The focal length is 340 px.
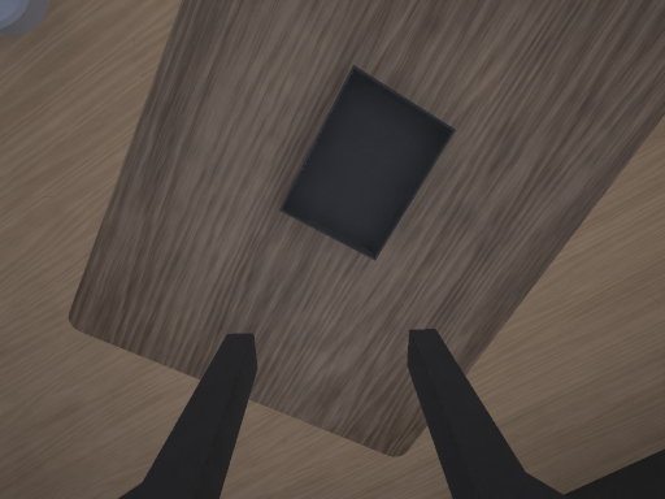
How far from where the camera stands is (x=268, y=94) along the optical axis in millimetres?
304

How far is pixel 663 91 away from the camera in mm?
316

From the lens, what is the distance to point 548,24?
0.295m

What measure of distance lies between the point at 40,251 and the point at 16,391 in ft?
0.594

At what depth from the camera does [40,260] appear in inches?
13.47

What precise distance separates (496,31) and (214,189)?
29.0 centimetres

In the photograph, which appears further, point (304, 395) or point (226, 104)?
point (304, 395)

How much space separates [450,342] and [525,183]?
0.188 m

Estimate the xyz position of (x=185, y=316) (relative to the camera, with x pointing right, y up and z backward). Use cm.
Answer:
(-15.9, -7.2, -36.6)

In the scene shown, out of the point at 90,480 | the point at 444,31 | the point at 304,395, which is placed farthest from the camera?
the point at 90,480

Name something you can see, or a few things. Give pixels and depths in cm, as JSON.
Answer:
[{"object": "tray", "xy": [365, 164], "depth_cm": 32.2}]

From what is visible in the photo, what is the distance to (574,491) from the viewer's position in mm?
465

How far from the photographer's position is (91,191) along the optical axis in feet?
1.063

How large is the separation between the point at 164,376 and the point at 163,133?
26.6cm

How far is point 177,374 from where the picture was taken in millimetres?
388

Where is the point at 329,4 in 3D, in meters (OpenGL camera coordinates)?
(-0.003, 0.206, -0.285)

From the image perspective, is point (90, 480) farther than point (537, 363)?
Yes

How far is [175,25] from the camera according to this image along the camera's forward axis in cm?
28.5
